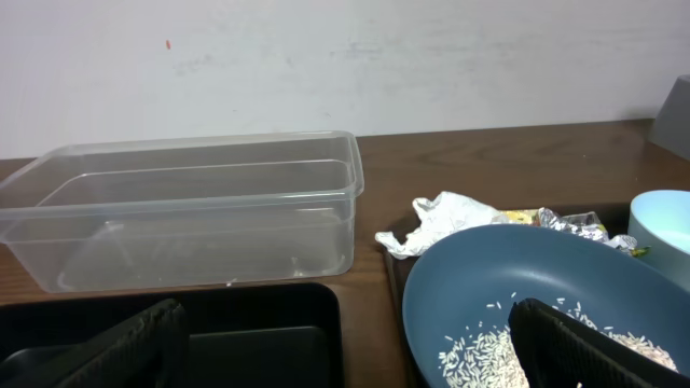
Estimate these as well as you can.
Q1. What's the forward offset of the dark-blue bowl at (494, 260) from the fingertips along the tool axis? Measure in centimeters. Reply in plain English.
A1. The approach depth from the fingertips to the dark-blue bowl at (494, 260) is about 18.3 cm.

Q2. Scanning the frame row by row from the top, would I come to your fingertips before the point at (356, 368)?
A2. Yes.

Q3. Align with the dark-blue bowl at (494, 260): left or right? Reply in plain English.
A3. With respect to the fingers, the dark-blue bowl at (494, 260) is located on the right.

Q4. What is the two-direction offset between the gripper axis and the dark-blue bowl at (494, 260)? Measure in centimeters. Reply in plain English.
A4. The alignment correction needed for the dark-blue bowl at (494, 260) in the gripper's own frame is 13.0 cm right and 11.7 cm down.

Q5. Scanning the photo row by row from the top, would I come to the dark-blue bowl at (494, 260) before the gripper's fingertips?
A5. Yes.

